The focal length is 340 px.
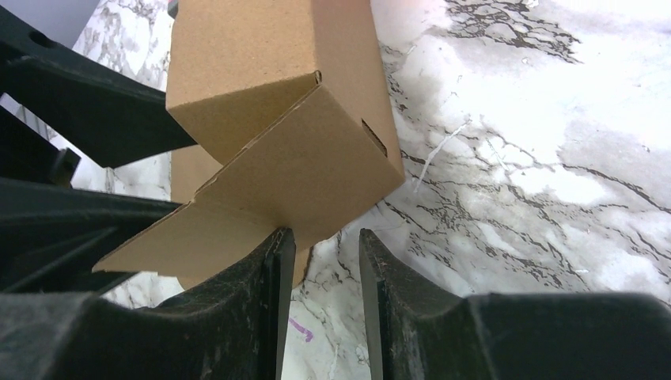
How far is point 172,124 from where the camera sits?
0.537ft

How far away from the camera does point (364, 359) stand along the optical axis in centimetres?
16.4

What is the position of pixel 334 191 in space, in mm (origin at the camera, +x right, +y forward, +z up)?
(-1, 132, 0)

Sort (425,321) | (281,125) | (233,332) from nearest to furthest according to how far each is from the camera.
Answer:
1. (425,321)
2. (233,332)
3. (281,125)

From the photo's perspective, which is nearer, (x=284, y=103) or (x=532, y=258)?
(x=284, y=103)

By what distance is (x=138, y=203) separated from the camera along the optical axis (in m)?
0.121

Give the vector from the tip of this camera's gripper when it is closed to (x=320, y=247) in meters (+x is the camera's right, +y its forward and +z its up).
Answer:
(-0.004, 0.042, -0.012)

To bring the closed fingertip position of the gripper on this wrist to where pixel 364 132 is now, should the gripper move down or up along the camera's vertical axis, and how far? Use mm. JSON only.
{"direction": "up", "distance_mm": 38}

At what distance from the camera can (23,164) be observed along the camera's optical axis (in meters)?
0.148

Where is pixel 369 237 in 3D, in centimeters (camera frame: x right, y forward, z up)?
(1.2, 12.7, -1.7)

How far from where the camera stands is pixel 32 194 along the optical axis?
10.6 cm

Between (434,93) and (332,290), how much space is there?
115 millimetres

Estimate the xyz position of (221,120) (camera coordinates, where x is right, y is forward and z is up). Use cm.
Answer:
(-3.6, 10.6, 2.2)

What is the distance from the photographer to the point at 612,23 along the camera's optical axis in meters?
0.141

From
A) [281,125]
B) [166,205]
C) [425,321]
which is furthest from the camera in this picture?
[166,205]

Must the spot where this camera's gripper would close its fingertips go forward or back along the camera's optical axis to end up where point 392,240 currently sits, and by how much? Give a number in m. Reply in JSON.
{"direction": "forward", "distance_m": 0.021}

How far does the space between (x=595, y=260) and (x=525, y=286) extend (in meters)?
0.026

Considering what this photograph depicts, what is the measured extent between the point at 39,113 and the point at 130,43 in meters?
0.293

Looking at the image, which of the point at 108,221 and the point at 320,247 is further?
the point at 320,247

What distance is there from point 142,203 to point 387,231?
0.358 ft

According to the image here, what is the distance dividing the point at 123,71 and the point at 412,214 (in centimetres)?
37.9

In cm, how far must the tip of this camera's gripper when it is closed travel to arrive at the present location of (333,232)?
0.9

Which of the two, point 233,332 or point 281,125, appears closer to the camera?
point 233,332

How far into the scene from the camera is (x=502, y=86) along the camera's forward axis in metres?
0.159

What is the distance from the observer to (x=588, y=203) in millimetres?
132

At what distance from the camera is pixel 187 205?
0.114 metres

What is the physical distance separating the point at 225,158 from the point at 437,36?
132 millimetres
